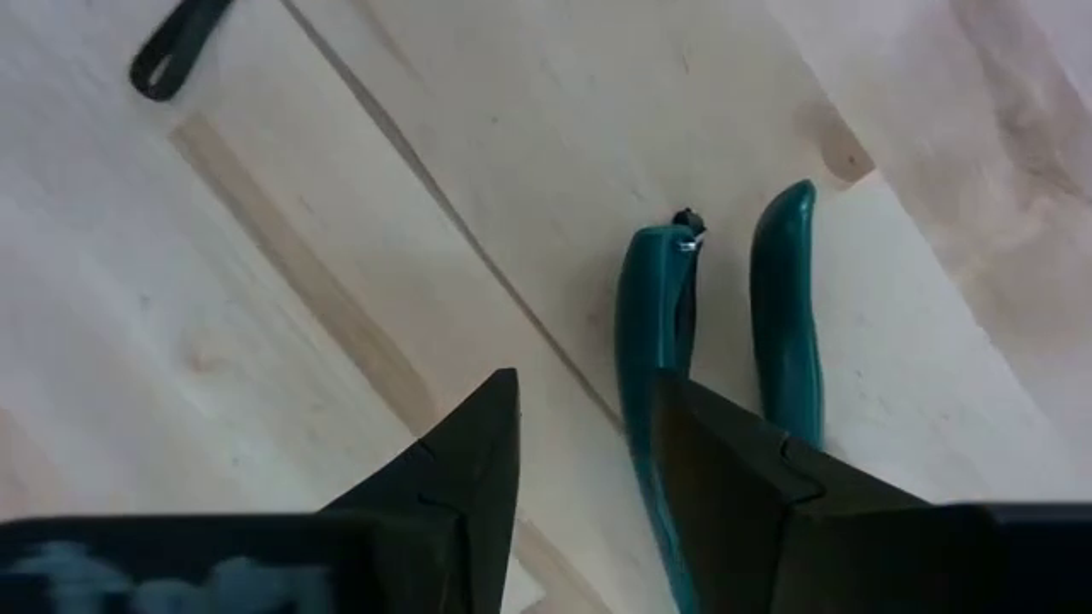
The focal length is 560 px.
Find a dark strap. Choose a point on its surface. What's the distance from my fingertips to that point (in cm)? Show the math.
Where the fingertips would meet: pixel (597, 397), depth ≈ 10.9 cm
Dark strap: pixel (168, 53), depth ≈ 13.2 cm
Forward = object depth - fingertip depth = 13.2 - 10.9 = 2.3 cm
Right of the fingertips ≈ -10.1 cm
Down from the fingertips ≈ -7.9 cm
Straight-line distance = √(forward² + right² + down²) = √(2.3² + (-10.1)² + (-7.9)²) = 13.0 cm
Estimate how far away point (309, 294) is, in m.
0.142
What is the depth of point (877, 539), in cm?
4.8
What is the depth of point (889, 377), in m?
0.144
